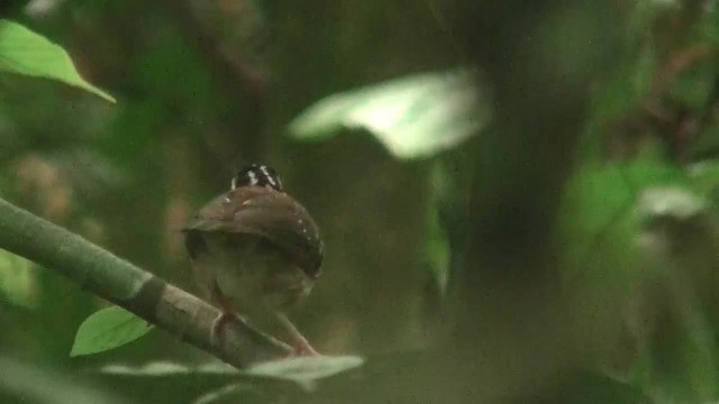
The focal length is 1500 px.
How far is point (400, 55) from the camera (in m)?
0.548
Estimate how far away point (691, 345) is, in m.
0.493
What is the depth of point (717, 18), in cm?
59.0
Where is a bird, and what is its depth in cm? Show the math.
Location: (255, 251)
Endpoints: (239, 171), (293, 352)
Size in the image = √((293 − 239)² + (352 − 171)²) = 189 px
Physical size ≈ 8.5 cm
Depth = focal length × physical size ÷ size in the image = 1500 × 8.5 ÷ 189 = 67.5 cm
